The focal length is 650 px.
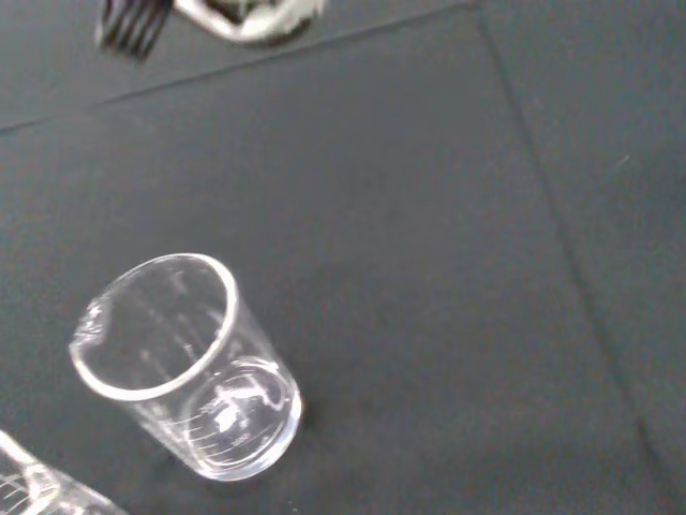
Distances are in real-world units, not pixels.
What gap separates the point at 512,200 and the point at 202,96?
273 millimetres

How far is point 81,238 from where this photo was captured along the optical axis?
451mm

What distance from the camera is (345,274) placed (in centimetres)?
37.7

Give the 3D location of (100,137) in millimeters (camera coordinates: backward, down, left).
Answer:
(-522, -96, 194)

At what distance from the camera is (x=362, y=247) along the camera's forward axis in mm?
387

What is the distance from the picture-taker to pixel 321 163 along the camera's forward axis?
1.447ft

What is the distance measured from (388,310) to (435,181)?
0.097 m

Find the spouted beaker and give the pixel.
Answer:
(182, 365)

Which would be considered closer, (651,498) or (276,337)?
(651,498)

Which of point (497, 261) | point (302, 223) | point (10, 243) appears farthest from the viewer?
point (10, 243)

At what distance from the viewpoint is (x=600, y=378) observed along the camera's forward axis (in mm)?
303

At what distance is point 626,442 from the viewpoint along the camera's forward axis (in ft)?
0.928

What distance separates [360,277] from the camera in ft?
1.224

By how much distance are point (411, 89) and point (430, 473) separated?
27.8cm

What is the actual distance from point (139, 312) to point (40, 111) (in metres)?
0.357

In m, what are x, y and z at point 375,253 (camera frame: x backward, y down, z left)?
(-0.381, -0.003, -0.017)

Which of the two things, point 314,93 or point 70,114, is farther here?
point 70,114

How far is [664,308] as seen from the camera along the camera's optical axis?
31.8 centimetres
